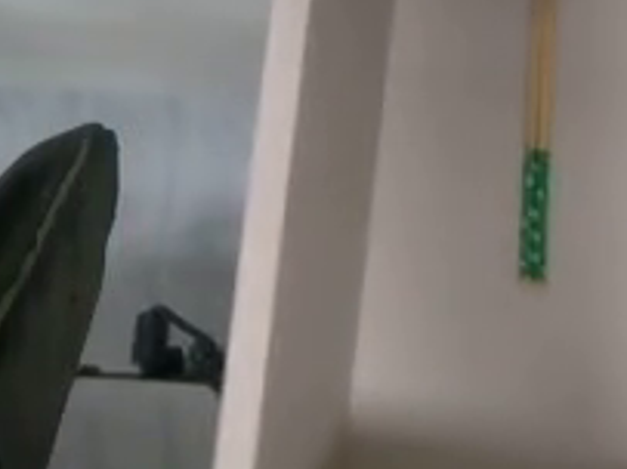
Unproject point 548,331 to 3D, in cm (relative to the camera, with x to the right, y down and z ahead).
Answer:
(12.5, 5.1, 52.8)

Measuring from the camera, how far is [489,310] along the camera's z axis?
539 millimetres

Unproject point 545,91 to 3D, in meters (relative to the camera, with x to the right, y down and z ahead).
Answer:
(0.126, -0.078, 0.535)

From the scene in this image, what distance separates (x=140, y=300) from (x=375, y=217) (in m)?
0.485

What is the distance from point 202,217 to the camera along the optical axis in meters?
0.984

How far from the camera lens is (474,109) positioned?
1.821 feet

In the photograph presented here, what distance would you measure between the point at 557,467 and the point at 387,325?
117mm

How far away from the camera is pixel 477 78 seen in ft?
1.826

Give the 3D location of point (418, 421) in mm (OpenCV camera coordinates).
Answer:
(57, 100, 544)

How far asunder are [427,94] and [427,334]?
5.29 inches

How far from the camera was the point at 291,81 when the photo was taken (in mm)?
469

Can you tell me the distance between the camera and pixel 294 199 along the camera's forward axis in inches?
18.78

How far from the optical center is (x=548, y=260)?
0.534 m

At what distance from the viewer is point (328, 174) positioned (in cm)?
51.3

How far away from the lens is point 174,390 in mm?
748
